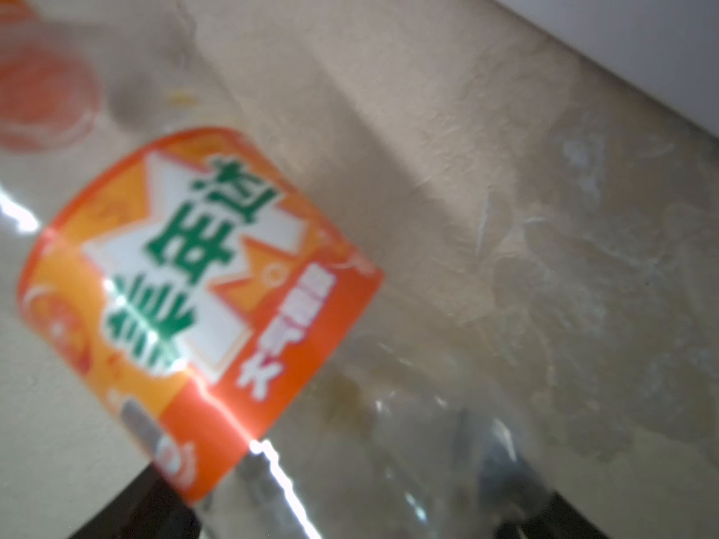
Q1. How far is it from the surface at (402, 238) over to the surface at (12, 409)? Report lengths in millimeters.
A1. Approximately 144 mm.

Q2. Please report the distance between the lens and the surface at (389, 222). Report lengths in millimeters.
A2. Approximately 103 mm.

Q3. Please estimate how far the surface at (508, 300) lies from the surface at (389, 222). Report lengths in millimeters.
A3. Approximately 45 mm.

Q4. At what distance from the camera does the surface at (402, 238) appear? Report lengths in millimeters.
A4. Approximately 103 mm.

